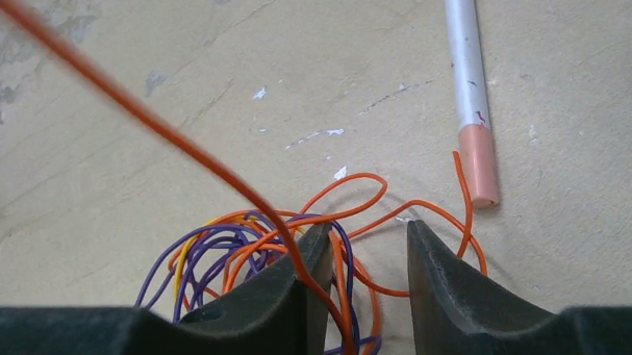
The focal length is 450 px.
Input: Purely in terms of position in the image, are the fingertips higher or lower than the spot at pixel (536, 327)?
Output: Higher
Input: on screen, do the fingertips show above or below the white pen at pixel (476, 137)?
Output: Below
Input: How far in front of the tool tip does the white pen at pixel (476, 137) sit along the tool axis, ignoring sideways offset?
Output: 3.9 centimetres
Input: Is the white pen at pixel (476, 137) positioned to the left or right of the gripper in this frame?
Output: Right
